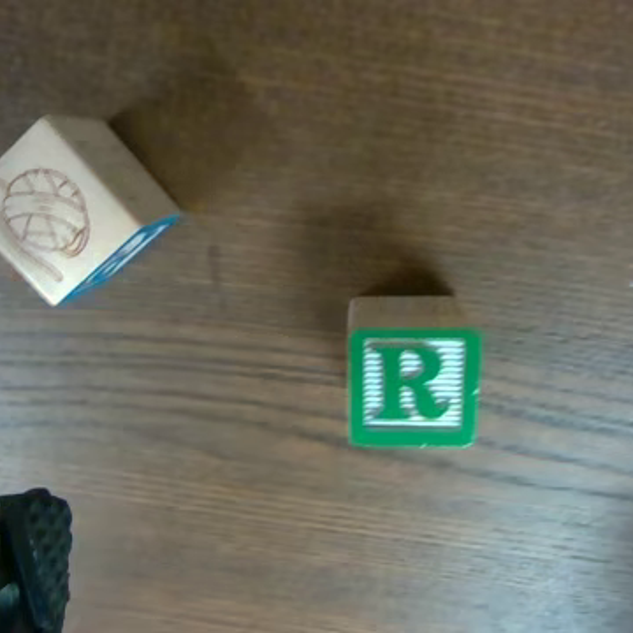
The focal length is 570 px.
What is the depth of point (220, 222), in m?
0.154
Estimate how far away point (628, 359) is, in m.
0.161
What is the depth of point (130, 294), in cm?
16.0
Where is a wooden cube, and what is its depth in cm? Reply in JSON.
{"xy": [69, 204], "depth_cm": 12.3}
